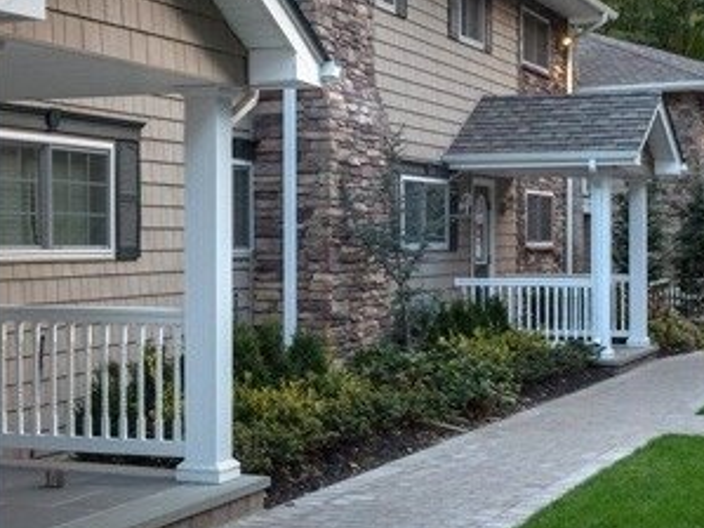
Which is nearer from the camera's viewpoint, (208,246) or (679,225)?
(208,246)

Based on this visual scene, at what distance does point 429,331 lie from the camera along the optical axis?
16.3m

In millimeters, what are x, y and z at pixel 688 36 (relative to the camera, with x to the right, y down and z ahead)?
(11020, -7438, 45070)

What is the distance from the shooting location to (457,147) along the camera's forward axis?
1883 cm

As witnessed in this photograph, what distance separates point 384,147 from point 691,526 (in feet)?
26.0

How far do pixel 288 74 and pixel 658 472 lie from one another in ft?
13.4

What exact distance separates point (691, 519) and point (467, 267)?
35.9 ft

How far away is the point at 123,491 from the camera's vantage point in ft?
28.1

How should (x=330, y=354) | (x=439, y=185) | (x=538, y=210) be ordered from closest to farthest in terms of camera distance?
1. (x=330, y=354)
2. (x=439, y=185)
3. (x=538, y=210)

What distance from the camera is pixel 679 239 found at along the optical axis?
2406 centimetres

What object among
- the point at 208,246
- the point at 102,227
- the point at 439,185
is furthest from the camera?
the point at 439,185

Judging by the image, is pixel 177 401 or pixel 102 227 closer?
pixel 177 401

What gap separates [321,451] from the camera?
10.8 metres

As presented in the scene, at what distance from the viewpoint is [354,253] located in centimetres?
1440

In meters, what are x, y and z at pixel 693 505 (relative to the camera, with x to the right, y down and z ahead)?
(2.19, 1.55, 8.92)

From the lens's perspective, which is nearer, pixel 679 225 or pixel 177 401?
pixel 177 401

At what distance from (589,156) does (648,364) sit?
309 cm

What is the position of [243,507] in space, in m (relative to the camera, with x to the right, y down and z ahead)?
(-0.68, 1.53, 8.77)

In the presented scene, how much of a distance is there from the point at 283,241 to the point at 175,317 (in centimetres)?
506

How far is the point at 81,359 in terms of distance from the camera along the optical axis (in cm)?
1121

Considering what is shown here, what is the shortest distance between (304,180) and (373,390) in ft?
8.09

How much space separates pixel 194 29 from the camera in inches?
315

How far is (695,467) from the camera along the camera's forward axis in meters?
10.3
